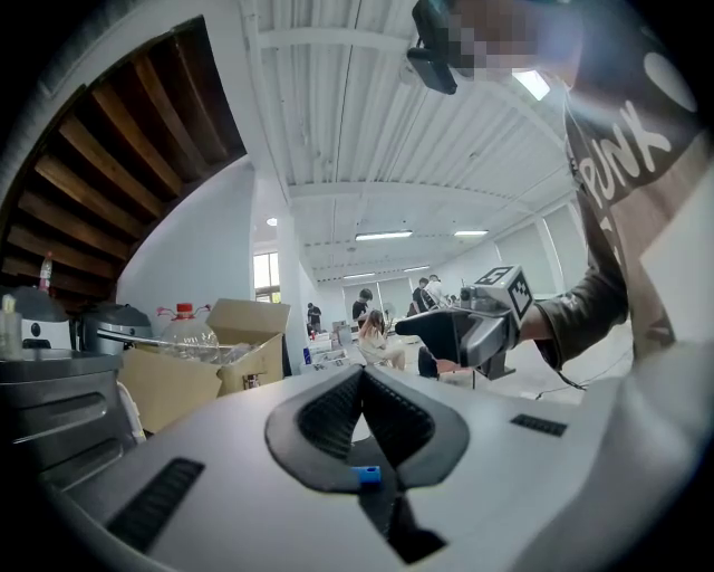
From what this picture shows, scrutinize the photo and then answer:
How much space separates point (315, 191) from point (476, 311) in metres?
2.345

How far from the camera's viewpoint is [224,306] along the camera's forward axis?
1021mm

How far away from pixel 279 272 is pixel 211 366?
184.3cm

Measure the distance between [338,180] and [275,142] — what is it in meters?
1.055

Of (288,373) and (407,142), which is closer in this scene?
(407,142)

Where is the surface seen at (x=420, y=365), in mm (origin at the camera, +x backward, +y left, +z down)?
(-2237, -904, 1201)

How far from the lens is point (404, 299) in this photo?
513.7cm

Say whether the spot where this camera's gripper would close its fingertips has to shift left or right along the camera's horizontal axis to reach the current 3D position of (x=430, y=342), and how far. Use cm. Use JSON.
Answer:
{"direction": "right", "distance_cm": 11.5}

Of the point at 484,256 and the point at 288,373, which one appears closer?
the point at 288,373

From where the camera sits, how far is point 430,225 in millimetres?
3780

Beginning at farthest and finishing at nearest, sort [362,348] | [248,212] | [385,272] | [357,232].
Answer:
[385,272] > [357,232] > [362,348] > [248,212]

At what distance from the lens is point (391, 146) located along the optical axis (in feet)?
5.343

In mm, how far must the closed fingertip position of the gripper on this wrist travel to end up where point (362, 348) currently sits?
2380

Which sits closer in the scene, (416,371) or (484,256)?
(416,371)

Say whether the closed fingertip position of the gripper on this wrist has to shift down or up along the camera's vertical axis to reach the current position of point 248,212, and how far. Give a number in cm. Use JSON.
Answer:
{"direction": "up", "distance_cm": 66.5}

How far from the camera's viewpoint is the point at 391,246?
4.380 metres

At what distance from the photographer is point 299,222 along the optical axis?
9.402ft

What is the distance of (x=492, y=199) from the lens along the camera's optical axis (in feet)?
8.976

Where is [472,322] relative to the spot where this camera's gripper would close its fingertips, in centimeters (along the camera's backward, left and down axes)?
(-9.4, -15.0, 0.0)

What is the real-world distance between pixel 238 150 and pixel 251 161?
20.6 cm

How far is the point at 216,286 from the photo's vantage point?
1.093 metres

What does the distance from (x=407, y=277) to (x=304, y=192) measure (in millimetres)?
4112

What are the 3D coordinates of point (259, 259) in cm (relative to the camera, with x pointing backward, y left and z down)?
(-504.9, 324.2, -79.0)

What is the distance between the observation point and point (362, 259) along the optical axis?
4696mm

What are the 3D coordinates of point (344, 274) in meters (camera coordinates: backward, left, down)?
(-4.840, 0.403, -0.276)

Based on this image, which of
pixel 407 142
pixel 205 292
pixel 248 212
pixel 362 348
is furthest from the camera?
pixel 362 348

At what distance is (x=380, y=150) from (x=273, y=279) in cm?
476.8
